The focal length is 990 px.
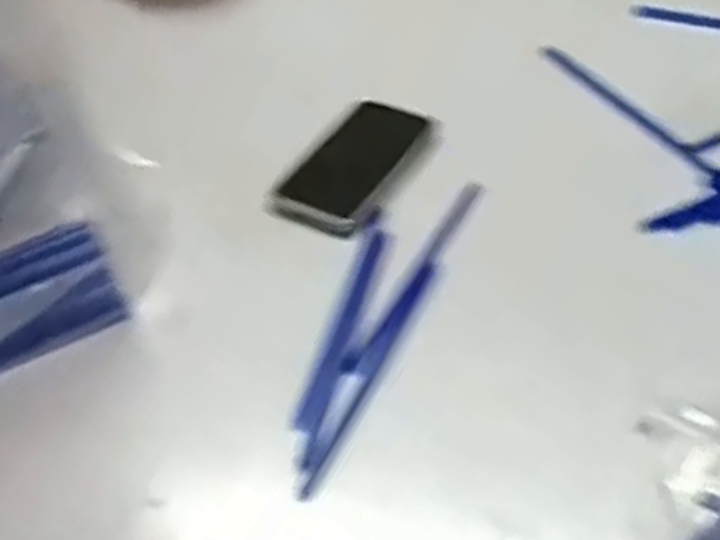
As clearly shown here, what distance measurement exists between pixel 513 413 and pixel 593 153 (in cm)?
28.2

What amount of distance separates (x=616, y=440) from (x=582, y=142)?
0.997 ft

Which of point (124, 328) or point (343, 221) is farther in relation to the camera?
point (343, 221)

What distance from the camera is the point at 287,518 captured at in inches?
21.76

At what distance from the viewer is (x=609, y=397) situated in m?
0.628

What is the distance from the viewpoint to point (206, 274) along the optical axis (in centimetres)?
71.1

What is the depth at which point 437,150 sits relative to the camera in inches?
32.12

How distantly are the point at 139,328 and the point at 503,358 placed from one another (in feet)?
0.790

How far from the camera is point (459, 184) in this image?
2.570 ft

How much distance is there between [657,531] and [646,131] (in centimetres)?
38.1

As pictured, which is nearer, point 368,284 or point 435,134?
point 368,284

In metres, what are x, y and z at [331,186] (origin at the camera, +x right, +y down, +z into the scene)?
(-0.023, -0.065, 0.765)

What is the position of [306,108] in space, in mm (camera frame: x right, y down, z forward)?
(-44, -134, 818)

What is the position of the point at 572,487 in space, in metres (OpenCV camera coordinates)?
(0.124, 0.128, 0.596)

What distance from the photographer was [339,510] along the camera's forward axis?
1.848 feet

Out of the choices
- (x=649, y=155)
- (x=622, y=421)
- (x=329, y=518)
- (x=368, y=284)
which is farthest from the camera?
(x=649, y=155)

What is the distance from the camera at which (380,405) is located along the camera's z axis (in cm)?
62.2

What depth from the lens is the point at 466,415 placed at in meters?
0.621

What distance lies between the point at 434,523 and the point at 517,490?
0.192 ft

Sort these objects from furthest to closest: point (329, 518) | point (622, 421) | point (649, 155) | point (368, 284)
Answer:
point (649, 155) > point (368, 284) > point (622, 421) > point (329, 518)

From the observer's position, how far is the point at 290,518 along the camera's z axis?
0.552 meters

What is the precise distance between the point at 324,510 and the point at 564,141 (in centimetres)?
40.9

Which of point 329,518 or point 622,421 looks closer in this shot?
point 329,518
